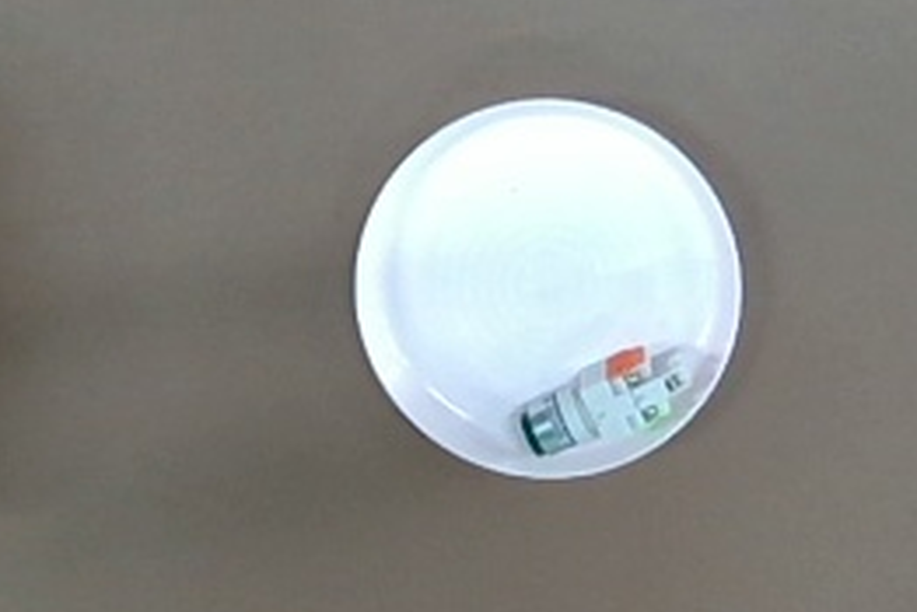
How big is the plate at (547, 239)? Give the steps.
True span ≈ 18.5 cm
Edges: (355, 288), (740, 288)
Span in the image = 740 - 355 = 385 px
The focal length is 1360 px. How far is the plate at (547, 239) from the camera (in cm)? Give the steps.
Distance from the camera = focal length × true span / span in the image = 1360 × 18.5 / 385 = 65.4 cm
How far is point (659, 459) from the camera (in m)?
0.676
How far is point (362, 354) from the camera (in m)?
0.674
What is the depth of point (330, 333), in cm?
67.3
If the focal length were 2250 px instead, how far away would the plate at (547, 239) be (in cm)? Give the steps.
Distance from the camera = focal length × true span / span in the image = 2250 × 18.5 / 385 = 108.1 cm
